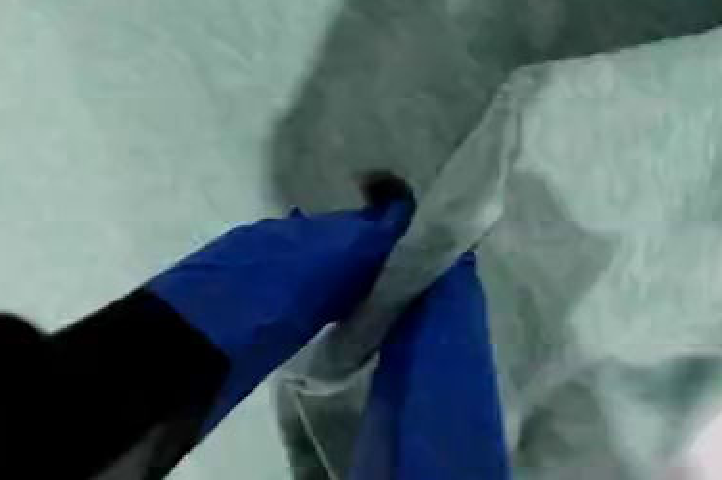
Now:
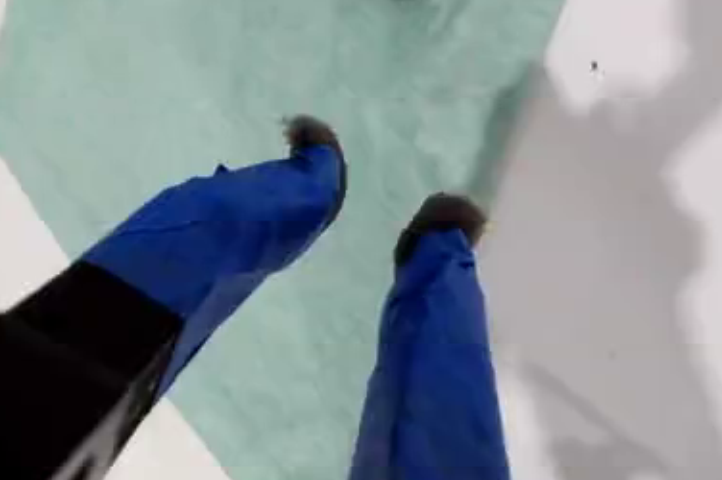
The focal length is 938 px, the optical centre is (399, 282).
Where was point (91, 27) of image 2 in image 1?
out of view
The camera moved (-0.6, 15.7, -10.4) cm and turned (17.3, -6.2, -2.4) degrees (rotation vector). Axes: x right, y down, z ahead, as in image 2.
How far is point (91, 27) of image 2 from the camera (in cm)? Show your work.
Match in image 1: out of view, so can't triangulate
Depth ≈ 41.4 cm
